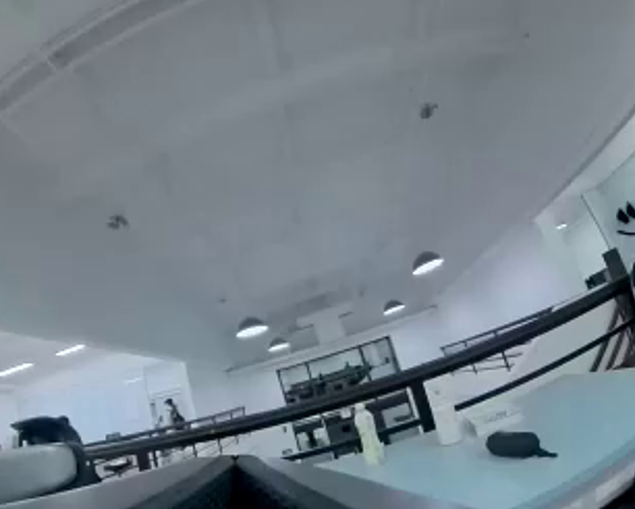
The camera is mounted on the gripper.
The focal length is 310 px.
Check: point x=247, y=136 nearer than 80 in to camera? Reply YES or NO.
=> NO
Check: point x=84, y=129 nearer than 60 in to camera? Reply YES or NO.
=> NO
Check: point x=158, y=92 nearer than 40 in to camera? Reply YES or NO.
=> NO
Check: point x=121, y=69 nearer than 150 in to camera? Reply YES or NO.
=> YES
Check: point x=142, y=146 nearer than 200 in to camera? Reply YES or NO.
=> YES
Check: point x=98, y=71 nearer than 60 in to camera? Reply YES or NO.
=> NO
